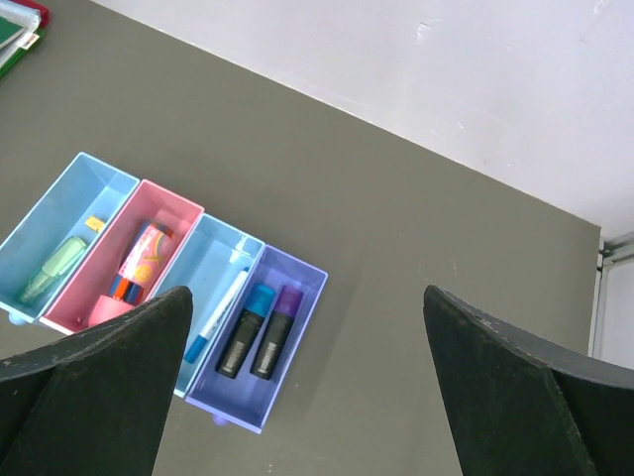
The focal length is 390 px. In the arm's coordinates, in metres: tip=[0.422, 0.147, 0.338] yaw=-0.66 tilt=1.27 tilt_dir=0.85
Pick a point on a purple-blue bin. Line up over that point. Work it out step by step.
Purple-blue bin: pixel (241, 401)
Going straight down, the gripper lands at: (262, 364)
Gap right in the image ≈ -0.020 m
Gap up in the image ≈ -0.037 m
Image right, in the arm's axes = (cos(yaw), sin(yaw)) = (cos(-0.66), sin(-0.66)) = (0.790, -0.613)
Image up, in the arm's axes = (-sin(yaw), cos(yaw)) = (0.613, 0.790)
Move = gap right × image right + gap up × image up = -0.020 × (0.790, -0.613) + (-0.037) × (0.613, 0.790) = (-0.038, -0.017) m
New position = tip + move = (0.422, 0.147) + (-0.038, -0.017) = (0.384, 0.130) m
Length of the move = √((-0.038)² + (-0.017)²) = 0.042 m
Lined up already (within 0.02 m)? 0.042 ≥ 0.02, so no
